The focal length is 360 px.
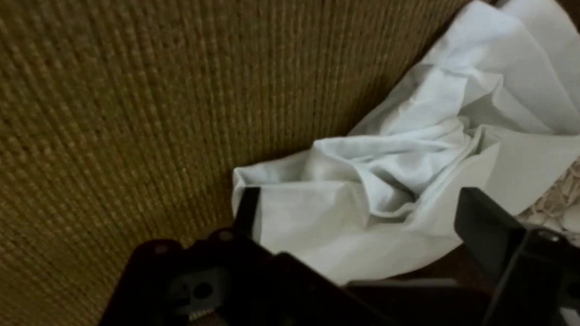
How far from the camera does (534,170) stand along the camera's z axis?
19.7 cm

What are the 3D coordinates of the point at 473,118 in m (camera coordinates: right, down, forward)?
(0.103, -0.025, 0.205)

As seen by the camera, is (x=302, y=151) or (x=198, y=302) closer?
(x=198, y=302)

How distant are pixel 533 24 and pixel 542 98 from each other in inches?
1.59

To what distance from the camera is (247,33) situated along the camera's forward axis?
0.394 ft

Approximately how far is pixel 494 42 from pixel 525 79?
0.038 m

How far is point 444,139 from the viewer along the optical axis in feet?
0.589

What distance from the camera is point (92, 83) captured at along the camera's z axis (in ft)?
0.360

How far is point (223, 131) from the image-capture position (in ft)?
0.477

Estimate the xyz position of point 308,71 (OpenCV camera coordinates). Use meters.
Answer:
(0.007, -0.036, 0.143)

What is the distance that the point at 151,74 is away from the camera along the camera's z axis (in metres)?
0.115

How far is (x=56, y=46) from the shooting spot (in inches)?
3.87

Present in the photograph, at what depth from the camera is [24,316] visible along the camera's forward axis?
172mm

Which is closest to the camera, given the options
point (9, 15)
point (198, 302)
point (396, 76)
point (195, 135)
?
point (9, 15)

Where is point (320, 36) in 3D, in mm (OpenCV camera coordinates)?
(11, -47, 135)

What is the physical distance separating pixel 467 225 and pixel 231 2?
0.413 ft

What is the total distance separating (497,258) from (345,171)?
0.066 meters

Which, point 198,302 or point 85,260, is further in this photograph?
point 85,260

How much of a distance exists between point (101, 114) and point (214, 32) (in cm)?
4.5

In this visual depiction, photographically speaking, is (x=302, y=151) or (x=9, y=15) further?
(x=302, y=151)

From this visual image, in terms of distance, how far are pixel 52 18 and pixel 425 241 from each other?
0.233 m

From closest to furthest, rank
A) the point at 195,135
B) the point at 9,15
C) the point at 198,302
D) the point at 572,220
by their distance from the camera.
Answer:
the point at 9,15 < the point at 198,302 < the point at 195,135 < the point at 572,220

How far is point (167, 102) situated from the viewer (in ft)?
0.410
